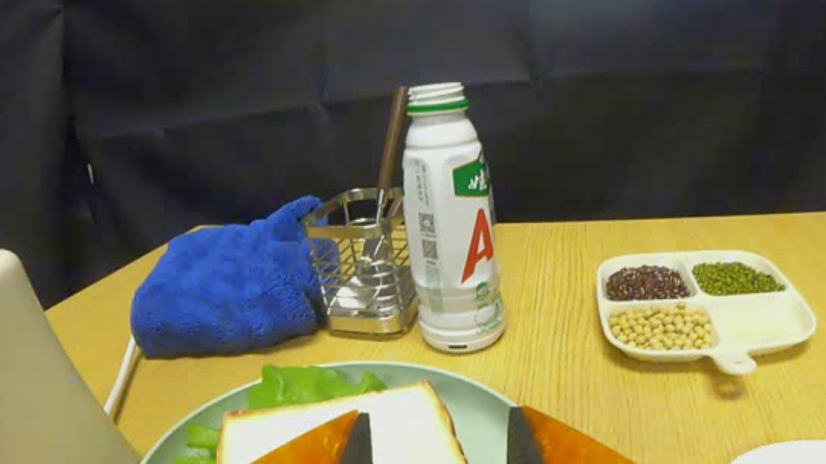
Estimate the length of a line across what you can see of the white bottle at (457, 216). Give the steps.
True size ~ 5.5 cm
Edge pixels: (408, 222), (492, 213)
Size in the image = sqrt((492 - 408)**2 + (222 - 213)**2) = 84 px
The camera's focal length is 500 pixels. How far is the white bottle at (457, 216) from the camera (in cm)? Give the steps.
Depth = focal length * true size / size in the image = 500 * 5.5 / 84 = 32.7 cm
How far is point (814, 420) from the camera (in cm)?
20.2
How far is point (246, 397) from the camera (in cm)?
24.4
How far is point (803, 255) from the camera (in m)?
0.41
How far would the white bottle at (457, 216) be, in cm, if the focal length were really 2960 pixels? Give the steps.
Depth = focal length * true size / size in the image = 2960 * 5.5 / 84 = 193.8 cm
